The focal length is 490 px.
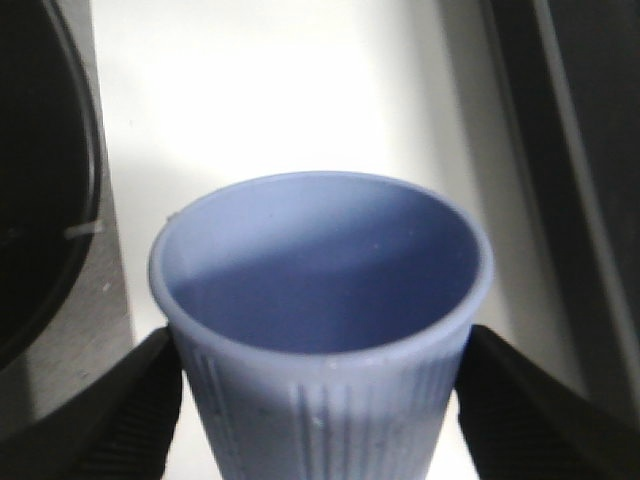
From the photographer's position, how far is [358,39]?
35.2cm

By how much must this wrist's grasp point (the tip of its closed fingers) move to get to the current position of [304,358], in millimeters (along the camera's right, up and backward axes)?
(-4, 11, 38)

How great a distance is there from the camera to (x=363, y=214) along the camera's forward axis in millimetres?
142

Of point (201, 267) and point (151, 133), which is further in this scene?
point (151, 133)

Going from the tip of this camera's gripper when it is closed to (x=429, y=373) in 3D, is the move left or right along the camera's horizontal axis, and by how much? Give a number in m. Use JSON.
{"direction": "right", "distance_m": 0.018}

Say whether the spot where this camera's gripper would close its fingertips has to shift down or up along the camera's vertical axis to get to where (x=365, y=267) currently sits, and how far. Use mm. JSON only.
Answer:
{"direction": "up", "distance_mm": 20}

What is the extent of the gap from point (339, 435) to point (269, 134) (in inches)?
11.95

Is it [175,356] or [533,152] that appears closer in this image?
[175,356]

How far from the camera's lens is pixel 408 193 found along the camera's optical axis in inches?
5.26

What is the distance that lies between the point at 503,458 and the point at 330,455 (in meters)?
0.032

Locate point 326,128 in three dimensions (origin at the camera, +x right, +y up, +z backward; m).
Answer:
(0.002, 0.073, -0.355)

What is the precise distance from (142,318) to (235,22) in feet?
0.804

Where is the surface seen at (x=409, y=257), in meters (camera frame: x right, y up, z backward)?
(0.024, -0.008, -0.139)

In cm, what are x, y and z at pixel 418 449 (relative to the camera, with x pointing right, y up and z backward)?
(1.9, -4.5, -10.1)

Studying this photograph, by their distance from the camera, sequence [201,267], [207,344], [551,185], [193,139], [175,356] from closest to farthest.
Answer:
[207,344] < [175,356] < [201,267] < [551,185] < [193,139]

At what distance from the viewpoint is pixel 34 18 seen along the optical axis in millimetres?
179

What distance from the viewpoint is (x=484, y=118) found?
32.5 cm

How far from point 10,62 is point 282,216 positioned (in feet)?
0.410

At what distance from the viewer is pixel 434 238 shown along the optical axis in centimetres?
13.1

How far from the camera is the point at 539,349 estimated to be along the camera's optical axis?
314mm

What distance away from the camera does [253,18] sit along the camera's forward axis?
37.6cm

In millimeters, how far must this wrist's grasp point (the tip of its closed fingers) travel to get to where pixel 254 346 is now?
35

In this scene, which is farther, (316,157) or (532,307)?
(316,157)

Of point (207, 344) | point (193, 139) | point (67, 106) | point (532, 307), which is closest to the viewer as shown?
point (207, 344)

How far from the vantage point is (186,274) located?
119 mm

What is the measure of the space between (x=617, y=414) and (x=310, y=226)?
19.7cm

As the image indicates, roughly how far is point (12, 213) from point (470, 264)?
0.510 ft
